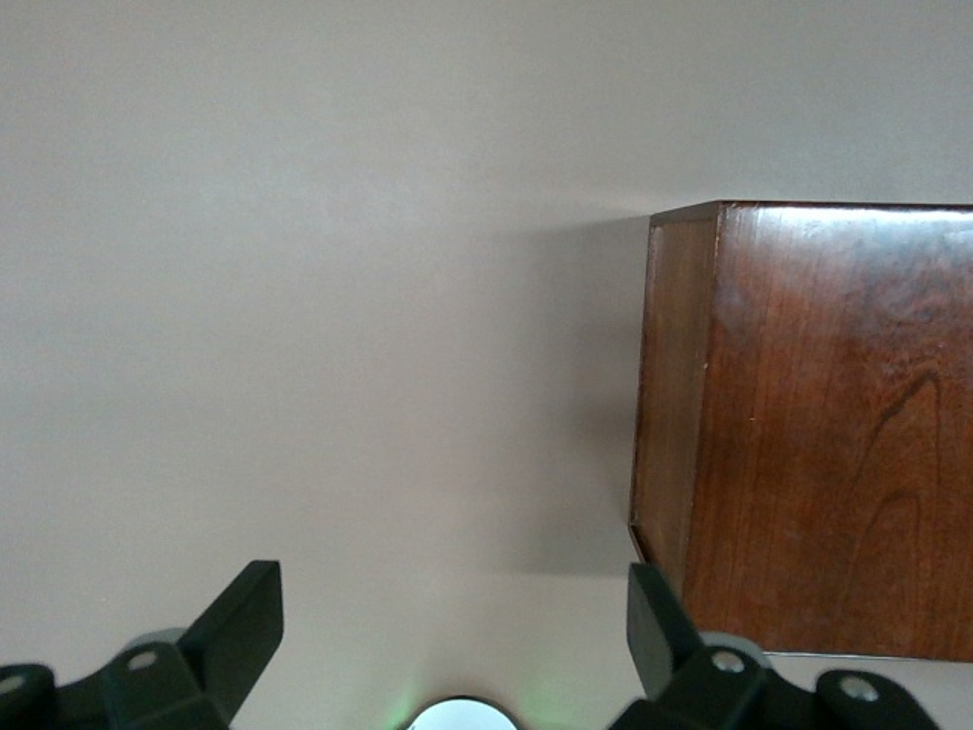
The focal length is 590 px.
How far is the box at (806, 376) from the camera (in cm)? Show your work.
Actual span: about 33.8 cm
Opposite edges: (799, 650), (811, 205)
Span in pixels = sqrt((811 - 799)^2 + (650 - 205)^2) = 445 px
Distance = focal length * actual span / span in pixels = 590 * 33.8 / 445 = 44.8 cm
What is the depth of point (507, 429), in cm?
65.5
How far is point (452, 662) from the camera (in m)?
0.72
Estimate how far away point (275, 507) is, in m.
0.69
